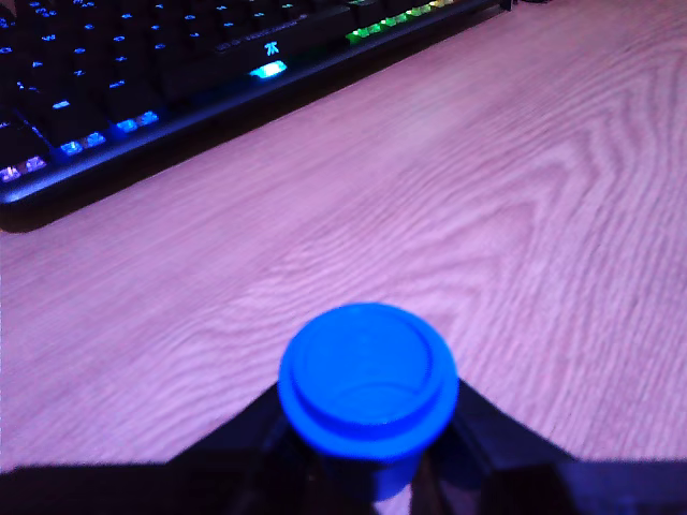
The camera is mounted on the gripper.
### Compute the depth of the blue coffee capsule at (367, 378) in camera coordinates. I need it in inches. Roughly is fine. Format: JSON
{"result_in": 3}

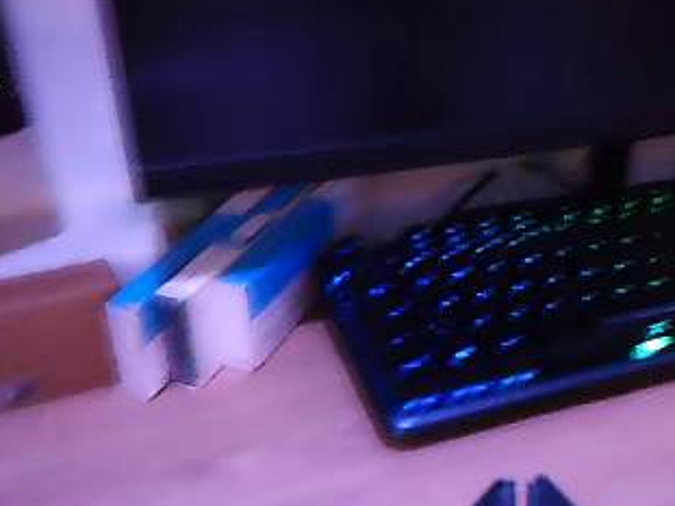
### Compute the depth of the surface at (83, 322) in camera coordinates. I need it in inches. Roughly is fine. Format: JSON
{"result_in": 19}

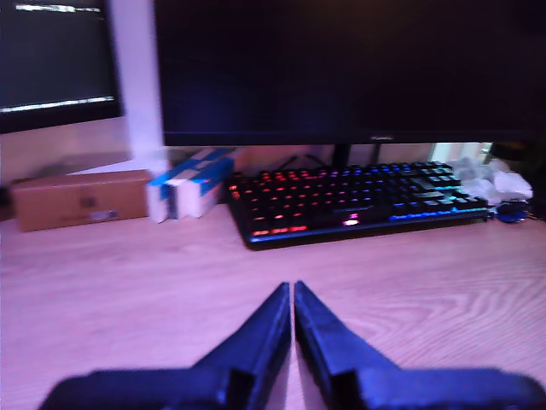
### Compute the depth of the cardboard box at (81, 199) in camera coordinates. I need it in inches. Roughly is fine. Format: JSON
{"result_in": 18}

